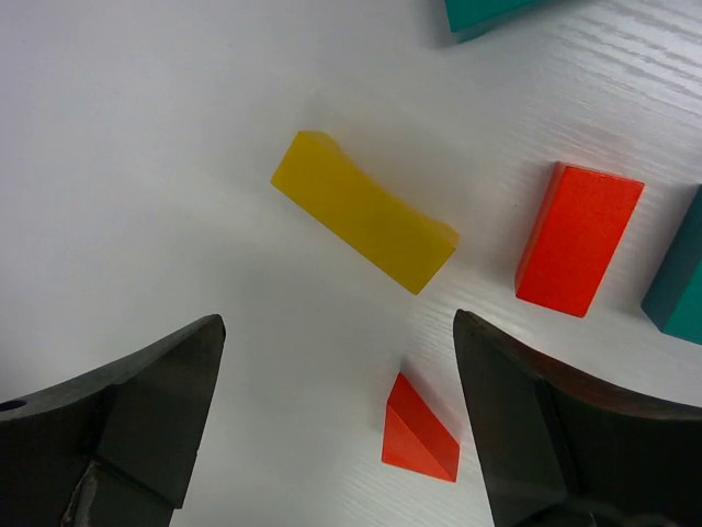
Query: Starting at the yellow bar and applying the offset to the red block at pixel 588,205 twice, on which side of the red block at pixel 588,205 do you land, right or left?
(A) left (B) right
Result: (B)
Query: For a viewer looking at a mirror reflection of this photo, which item sits on the left-hand side, the teal block at pixel 671,304 or the yellow bar?
(A) the yellow bar (B) the teal block
Result: (B)
